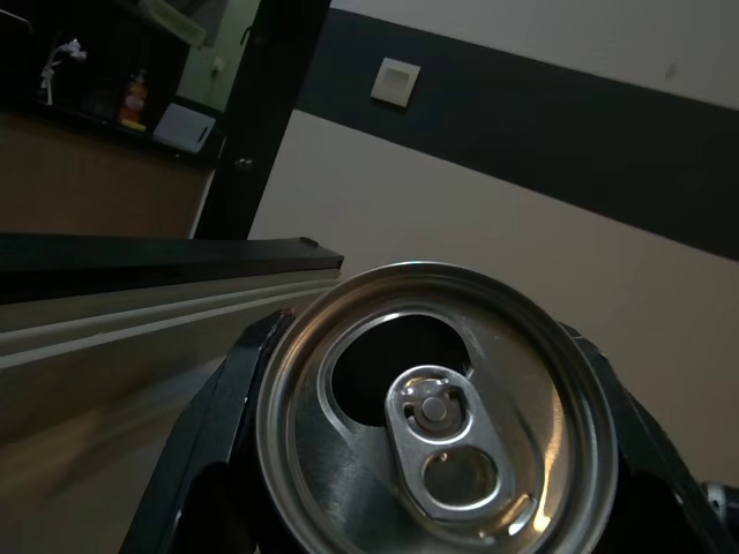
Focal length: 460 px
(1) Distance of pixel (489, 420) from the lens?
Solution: 6.7 centimeters
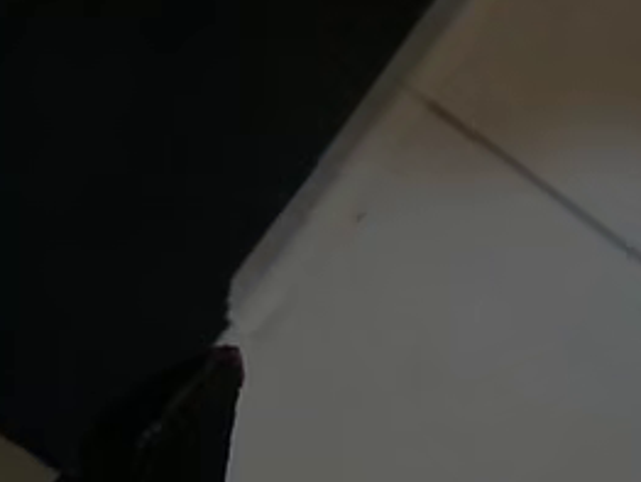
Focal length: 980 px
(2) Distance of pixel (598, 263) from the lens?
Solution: 58.8 centimeters
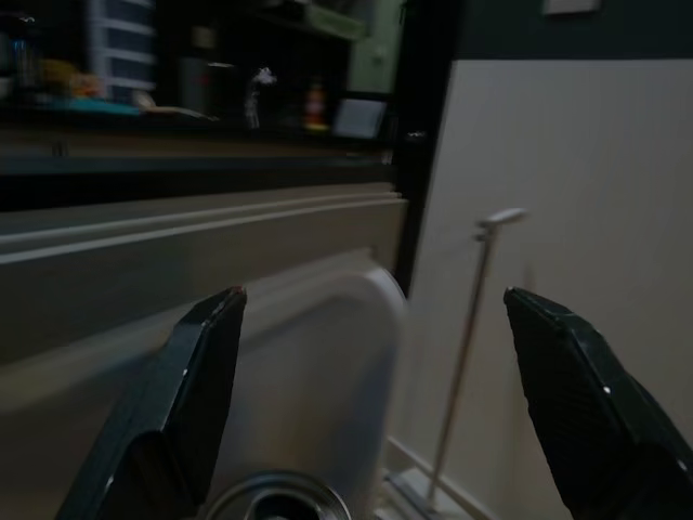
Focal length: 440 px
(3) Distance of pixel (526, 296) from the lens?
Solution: 9.9 centimeters
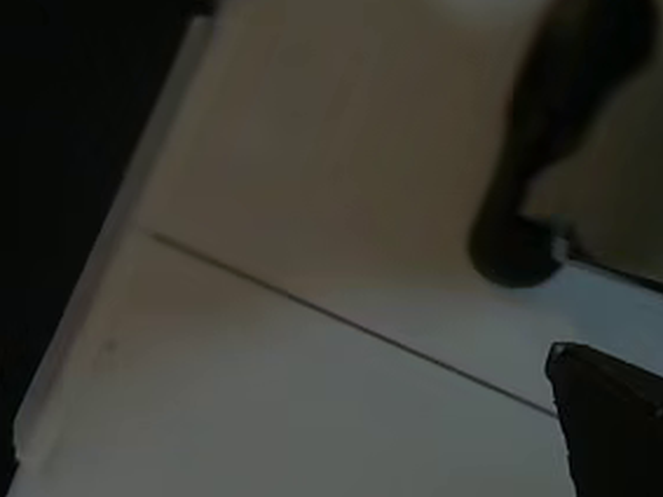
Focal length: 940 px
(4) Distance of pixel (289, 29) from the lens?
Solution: 57.2 centimeters
